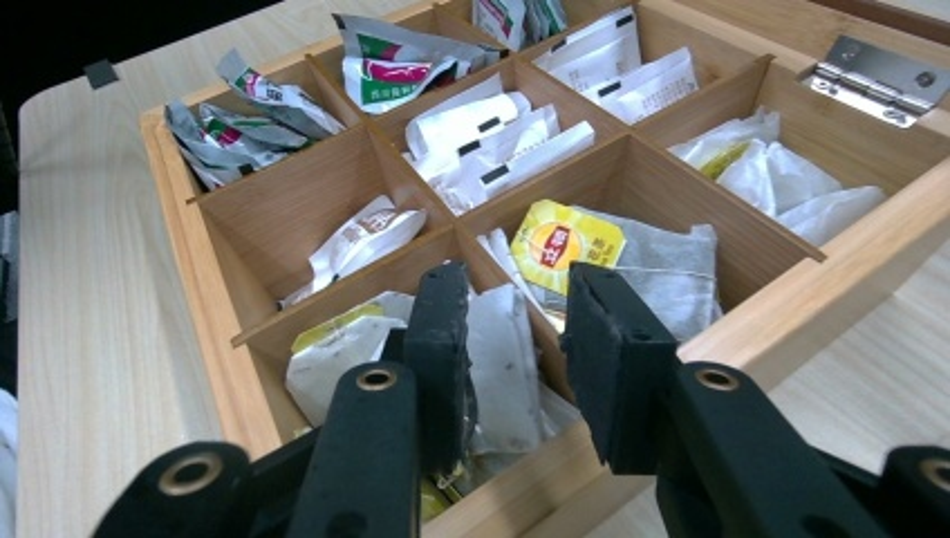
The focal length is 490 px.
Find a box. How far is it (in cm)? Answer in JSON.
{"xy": [801, 288], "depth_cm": 12.1}
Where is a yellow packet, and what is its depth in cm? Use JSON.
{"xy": [563, 236], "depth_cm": 15.4}
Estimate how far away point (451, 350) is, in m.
0.071
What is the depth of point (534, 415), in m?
0.109
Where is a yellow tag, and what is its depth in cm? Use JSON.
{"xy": [370, 308], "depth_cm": 14.4}
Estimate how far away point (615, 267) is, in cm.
14.9
